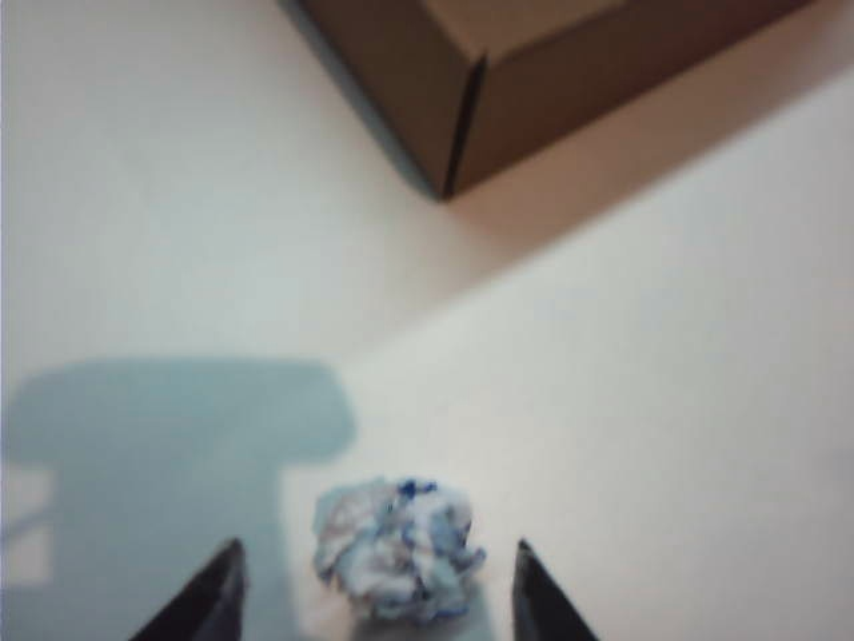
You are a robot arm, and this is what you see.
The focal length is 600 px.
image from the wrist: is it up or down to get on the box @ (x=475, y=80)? up
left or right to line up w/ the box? right
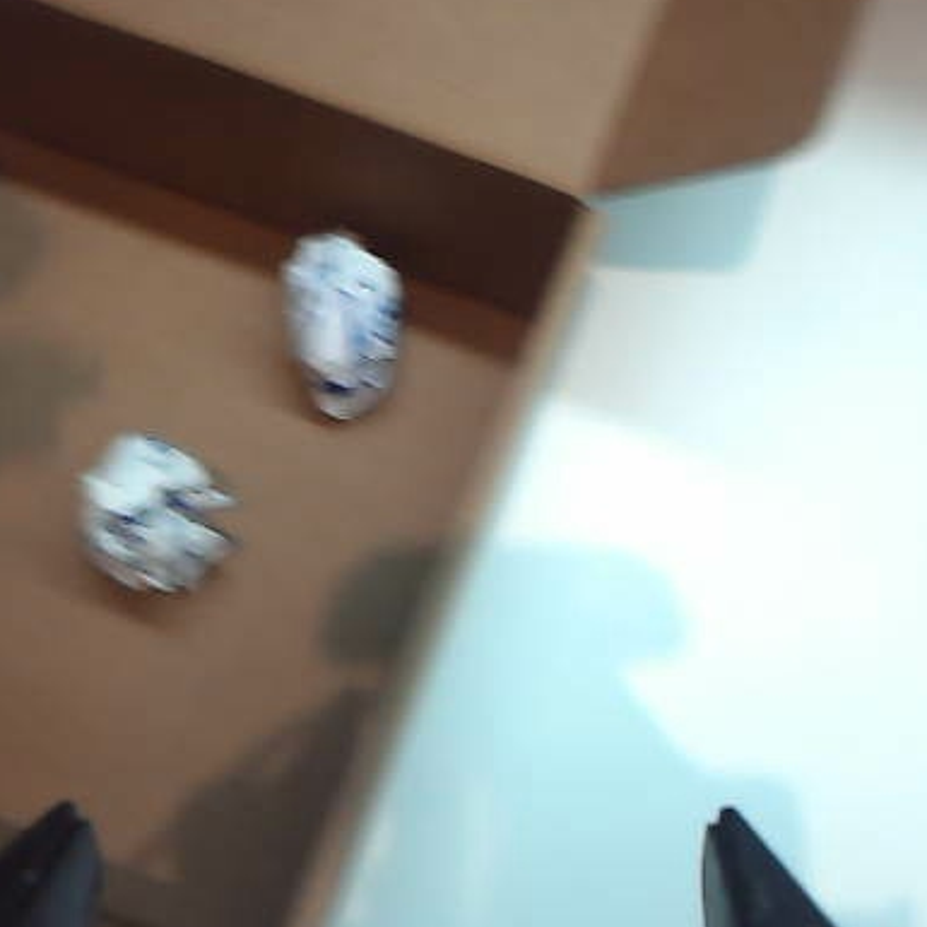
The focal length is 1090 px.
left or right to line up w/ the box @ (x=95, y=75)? left
